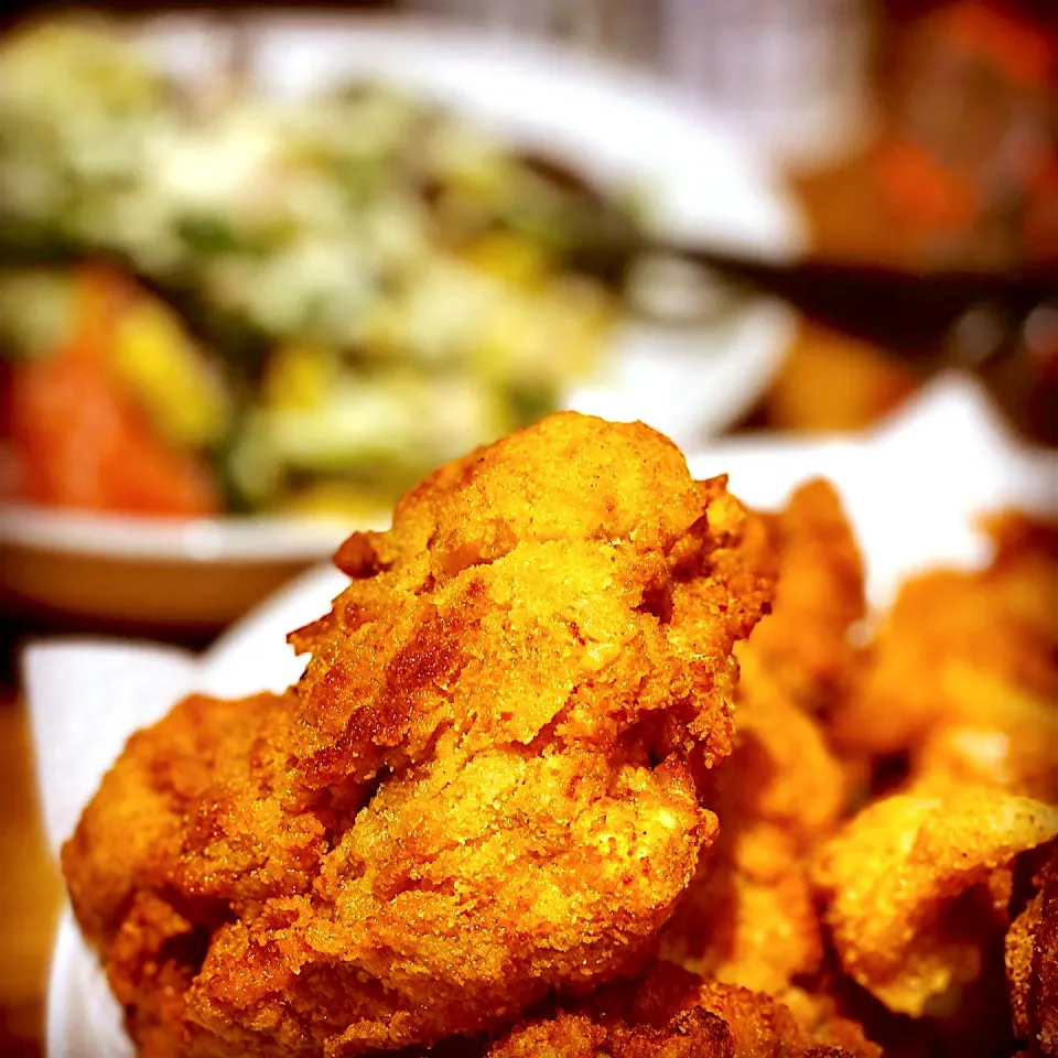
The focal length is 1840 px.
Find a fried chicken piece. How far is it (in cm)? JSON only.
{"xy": [776, 764], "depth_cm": 26.3}
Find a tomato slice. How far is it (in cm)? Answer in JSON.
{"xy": [97, 424], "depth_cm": 42.8}
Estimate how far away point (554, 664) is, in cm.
21.2
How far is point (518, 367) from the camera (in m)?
0.49
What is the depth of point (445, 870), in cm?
20.9
